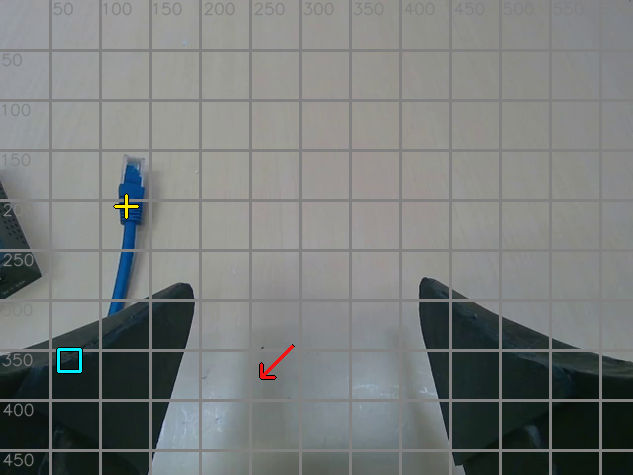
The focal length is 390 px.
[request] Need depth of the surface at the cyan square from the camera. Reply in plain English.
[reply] About 7.8cm from the camera.
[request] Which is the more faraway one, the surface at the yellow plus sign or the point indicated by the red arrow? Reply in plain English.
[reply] The surface at the yellow plus sign, it's more distant.
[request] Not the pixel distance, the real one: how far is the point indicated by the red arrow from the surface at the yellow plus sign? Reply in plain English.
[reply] Best guess: 12.4cm.
